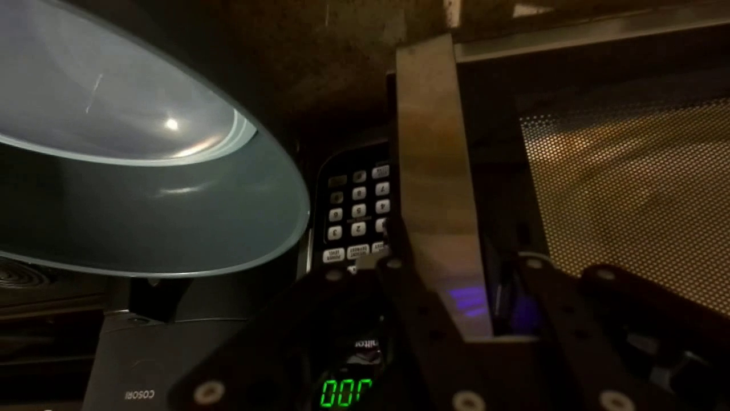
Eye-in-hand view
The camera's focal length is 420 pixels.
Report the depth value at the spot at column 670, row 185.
38.7 centimetres
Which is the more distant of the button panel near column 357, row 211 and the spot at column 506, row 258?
the button panel near column 357, row 211
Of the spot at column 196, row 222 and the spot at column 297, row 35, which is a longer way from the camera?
the spot at column 196, row 222
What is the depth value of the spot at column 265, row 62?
32.5 centimetres
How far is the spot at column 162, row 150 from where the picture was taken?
36.1 centimetres
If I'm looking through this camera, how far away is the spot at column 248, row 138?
33.9 centimetres
